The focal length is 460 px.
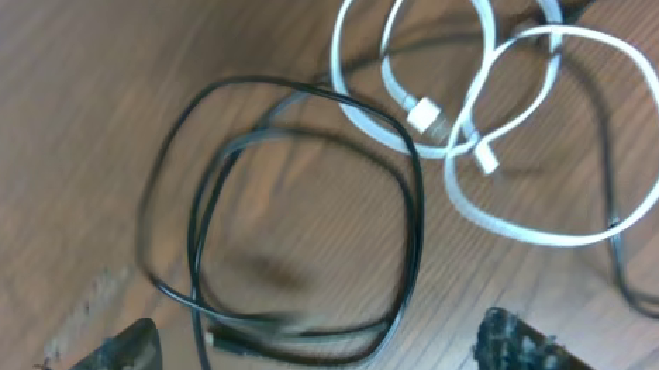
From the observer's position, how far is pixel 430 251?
0.934 feet

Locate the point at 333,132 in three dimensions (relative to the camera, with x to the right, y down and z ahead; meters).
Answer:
(0.002, -0.033, 0.295)

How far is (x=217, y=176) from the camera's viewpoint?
0.299m

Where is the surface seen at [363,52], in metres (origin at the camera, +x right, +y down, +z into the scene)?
(0.022, -0.085, 0.298)

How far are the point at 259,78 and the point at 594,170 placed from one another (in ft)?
0.708

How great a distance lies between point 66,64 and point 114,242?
0.131 metres

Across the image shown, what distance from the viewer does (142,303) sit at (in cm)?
29.6

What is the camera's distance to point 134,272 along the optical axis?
0.978ft

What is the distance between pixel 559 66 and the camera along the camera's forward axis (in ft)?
0.941

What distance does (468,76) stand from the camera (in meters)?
0.291

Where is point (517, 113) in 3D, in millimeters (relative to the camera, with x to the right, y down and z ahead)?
(115, -44, 287)

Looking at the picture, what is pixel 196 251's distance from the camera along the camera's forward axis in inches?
11.65

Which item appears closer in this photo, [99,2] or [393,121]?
[393,121]

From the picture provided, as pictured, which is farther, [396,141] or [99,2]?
[99,2]

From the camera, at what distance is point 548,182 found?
0.282 metres

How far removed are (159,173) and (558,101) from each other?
0.258m

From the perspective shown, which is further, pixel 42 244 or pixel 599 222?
pixel 42 244

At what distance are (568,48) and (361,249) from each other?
17.8cm

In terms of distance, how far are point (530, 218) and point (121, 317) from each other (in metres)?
0.270

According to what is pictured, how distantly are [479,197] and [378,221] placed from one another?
0.209 ft

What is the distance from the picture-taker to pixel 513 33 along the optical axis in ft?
0.953
